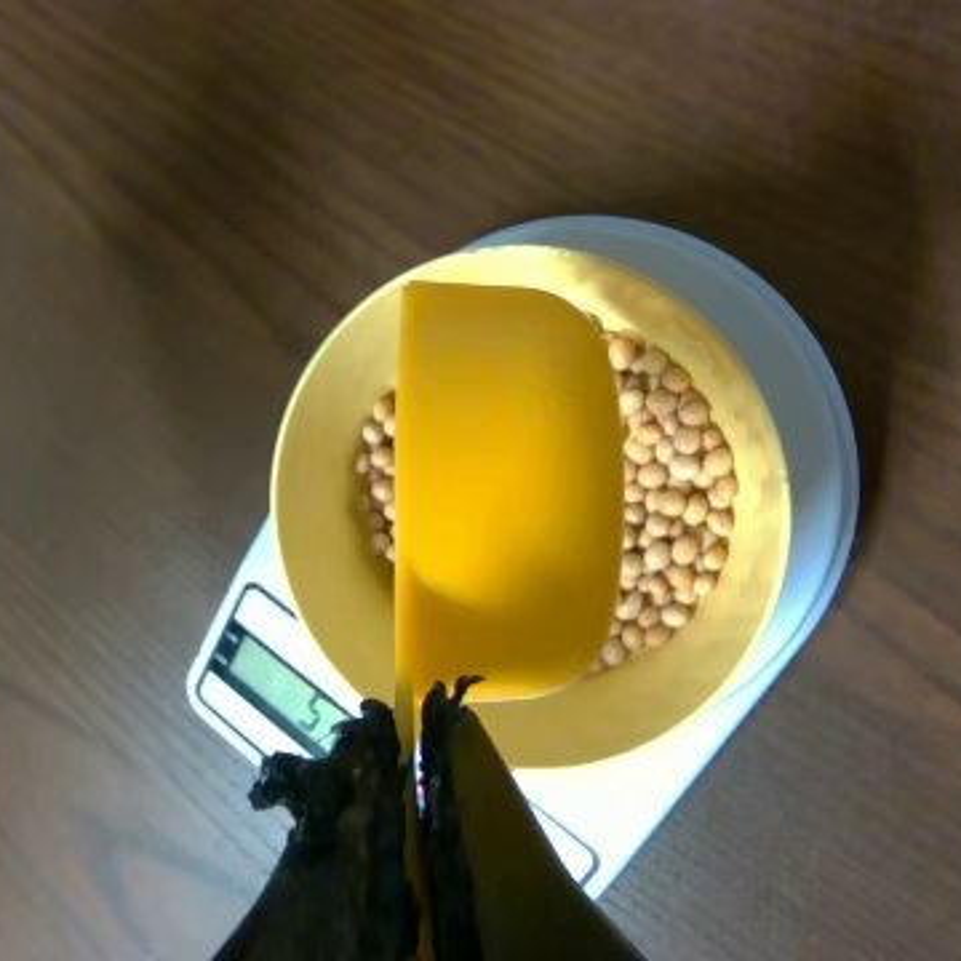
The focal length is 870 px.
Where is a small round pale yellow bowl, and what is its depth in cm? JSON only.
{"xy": [583, 724], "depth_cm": 20.6}
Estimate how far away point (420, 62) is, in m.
0.282
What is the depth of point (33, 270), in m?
0.349
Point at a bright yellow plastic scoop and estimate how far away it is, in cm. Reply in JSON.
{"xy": [511, 495], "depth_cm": 11.3}
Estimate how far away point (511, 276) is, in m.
0.199
